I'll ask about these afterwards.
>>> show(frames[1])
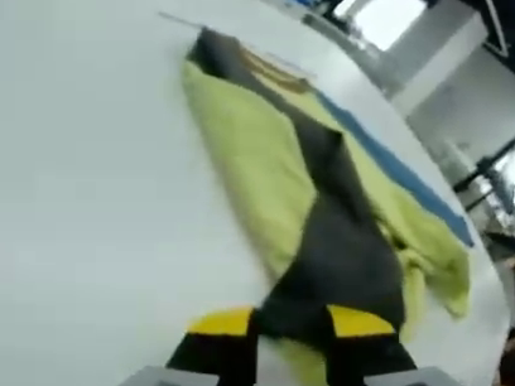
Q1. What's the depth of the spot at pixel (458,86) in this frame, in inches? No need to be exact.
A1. 142 inches.

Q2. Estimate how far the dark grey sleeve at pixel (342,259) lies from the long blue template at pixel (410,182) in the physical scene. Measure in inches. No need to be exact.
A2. 12 inches.

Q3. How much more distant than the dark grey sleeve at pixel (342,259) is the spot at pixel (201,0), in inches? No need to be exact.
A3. 10 inches.

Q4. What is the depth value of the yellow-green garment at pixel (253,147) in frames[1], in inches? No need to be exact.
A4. 7 inches.

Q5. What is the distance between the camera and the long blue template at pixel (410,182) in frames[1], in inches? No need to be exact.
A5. 15 inches.

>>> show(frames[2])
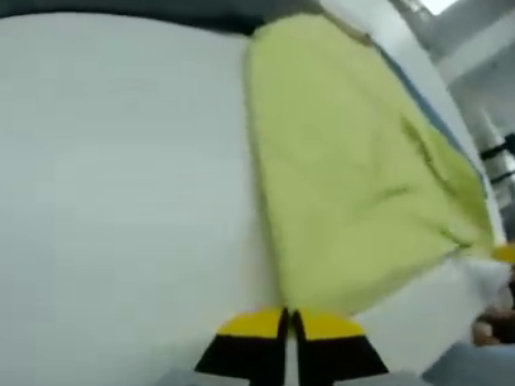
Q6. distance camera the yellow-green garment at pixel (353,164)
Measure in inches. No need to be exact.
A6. 8 inches.

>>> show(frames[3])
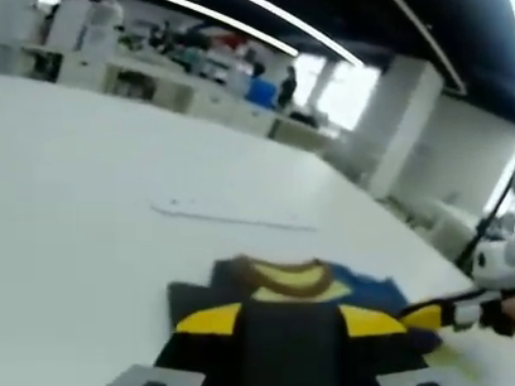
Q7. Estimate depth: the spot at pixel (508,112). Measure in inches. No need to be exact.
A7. 116 inches.

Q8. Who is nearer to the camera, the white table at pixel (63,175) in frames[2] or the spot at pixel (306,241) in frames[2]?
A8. The white table at pixel (63,175) in frames[2].

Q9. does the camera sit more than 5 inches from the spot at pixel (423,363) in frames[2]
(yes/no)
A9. Yes.

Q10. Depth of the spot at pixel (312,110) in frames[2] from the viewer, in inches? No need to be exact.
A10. 8 inches.

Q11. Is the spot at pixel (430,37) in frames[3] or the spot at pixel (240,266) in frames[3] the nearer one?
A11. The spot at pixel (240,266) in frames[3].

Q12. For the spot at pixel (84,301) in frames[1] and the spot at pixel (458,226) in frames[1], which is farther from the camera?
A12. The spot at pixel (458,226) in frames[1].

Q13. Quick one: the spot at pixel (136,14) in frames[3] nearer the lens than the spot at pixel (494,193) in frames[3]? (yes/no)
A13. No.

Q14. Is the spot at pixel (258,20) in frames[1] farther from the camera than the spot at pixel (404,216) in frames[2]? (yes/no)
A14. Yes.

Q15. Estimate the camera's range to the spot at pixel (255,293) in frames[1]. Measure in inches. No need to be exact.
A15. 5 inches.

